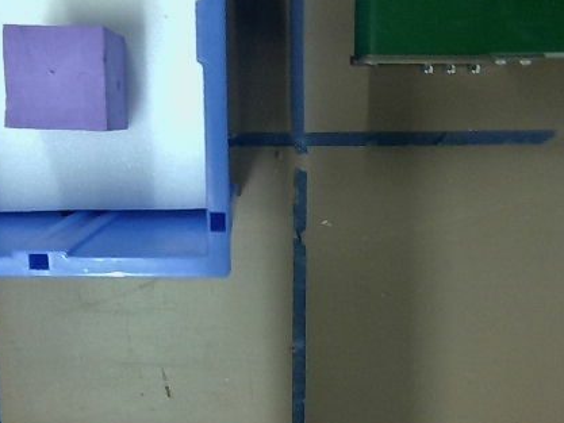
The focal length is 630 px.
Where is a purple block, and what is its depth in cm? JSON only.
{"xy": [65, 70], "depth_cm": 36.1}
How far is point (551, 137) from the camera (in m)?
0.447
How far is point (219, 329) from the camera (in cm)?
47.9
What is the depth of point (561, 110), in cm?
44.3
